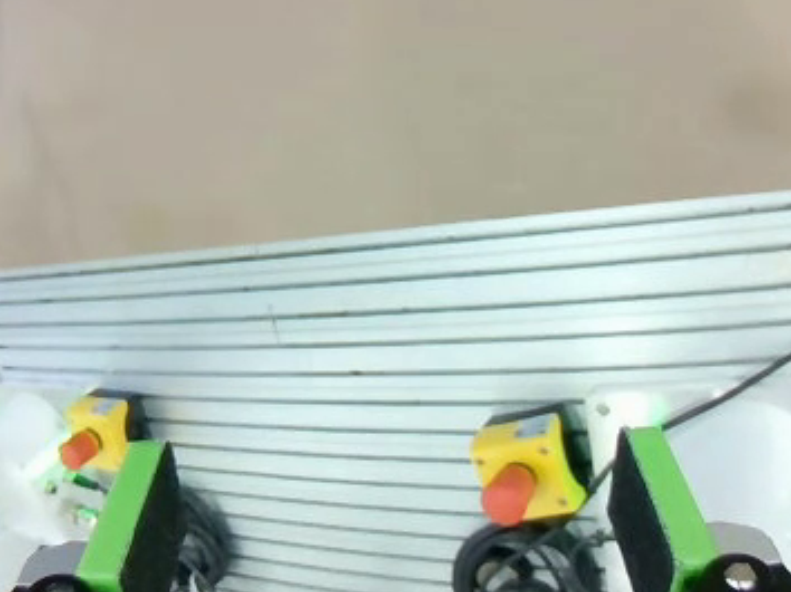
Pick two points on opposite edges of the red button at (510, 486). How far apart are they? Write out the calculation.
Actual size: about 4.8 cm
Edges: (496, 521), (520, 465)
Apparent size = sqrt((520 - 496)^2 + (521 - 465)^2) = 61 px
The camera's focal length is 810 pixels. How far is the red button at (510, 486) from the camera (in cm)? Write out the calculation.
Distance = focal length * actual size / apparent size = 810 * 4.8 / 61 = 63.7 cm
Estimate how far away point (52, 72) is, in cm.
60.7
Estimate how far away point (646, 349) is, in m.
0.611
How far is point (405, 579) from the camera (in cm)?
79.7
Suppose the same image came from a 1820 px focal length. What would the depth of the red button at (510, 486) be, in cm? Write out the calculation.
Distance = focal length * actual size / apparent size = 1820 * 4.8 / 61 = 143.2 cm
